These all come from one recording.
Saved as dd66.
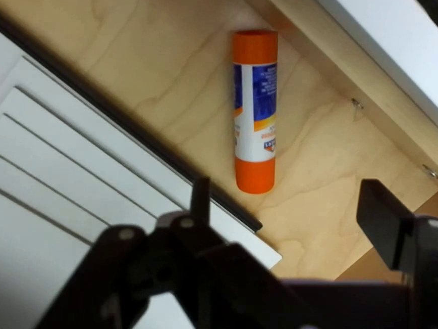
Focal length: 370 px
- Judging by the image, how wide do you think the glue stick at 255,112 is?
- roughly 2.6 centimetres
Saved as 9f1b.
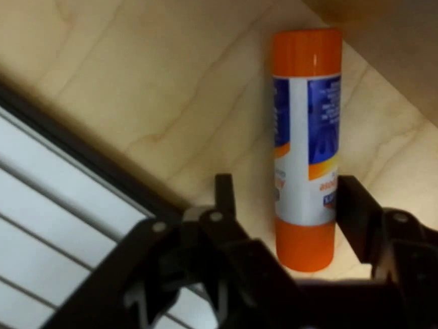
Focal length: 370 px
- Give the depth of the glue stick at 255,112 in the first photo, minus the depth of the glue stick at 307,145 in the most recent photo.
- 8.1 centimetres
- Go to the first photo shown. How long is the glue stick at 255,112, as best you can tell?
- roughly 10.6 centimetres
